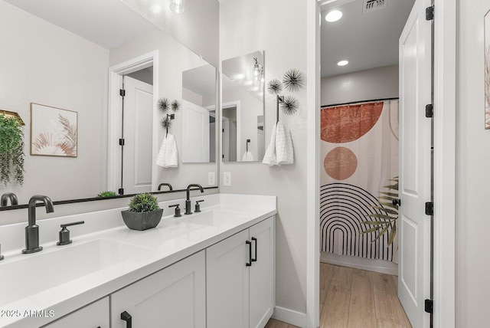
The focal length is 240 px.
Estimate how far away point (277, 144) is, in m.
1.763
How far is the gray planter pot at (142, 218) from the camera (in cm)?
119.3
